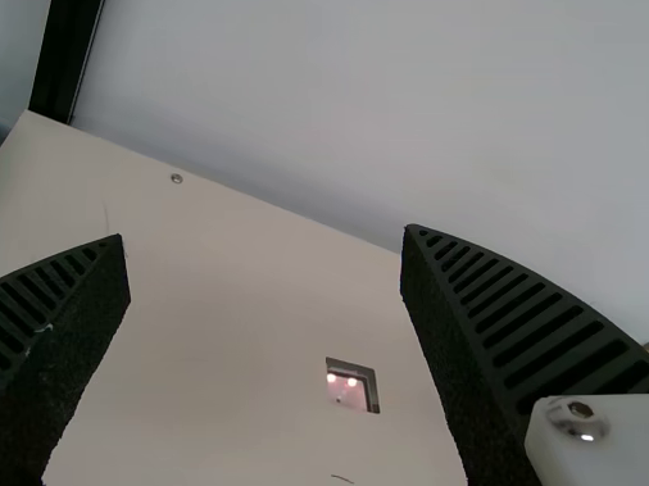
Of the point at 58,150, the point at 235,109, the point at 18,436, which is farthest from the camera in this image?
the point at 235,109

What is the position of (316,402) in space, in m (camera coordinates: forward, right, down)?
(0.489, -0.008, 0.154)

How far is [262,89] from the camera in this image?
56.8cm

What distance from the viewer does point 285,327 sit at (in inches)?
20.53

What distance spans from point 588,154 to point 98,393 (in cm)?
62.6

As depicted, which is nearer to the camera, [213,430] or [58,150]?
[213,430]

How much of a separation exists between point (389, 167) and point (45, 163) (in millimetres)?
405

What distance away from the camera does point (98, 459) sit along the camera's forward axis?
0.356 meters

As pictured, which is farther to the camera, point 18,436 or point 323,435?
point 323,435

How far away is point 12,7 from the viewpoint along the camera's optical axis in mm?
483

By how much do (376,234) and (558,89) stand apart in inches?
12.05

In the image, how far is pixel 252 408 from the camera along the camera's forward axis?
1.468 ft

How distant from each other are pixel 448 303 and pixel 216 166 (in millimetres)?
577

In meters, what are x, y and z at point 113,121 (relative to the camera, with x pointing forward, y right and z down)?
(0.583, -0.252, -0.145)

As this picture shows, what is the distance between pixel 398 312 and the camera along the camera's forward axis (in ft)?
2.070

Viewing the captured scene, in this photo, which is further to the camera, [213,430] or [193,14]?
[193,14]

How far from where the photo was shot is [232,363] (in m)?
0.463

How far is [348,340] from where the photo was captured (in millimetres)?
558

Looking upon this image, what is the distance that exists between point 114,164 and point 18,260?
15.5 cm

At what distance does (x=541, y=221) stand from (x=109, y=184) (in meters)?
0.587

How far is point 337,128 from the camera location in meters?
0.616

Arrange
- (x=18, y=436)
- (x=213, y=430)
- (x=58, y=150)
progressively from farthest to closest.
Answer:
(x=58, y=150)
(x=213, y=430)
(x=18, y=436)

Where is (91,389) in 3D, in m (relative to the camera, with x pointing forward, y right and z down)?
(0.381, -0.180, 0.113)
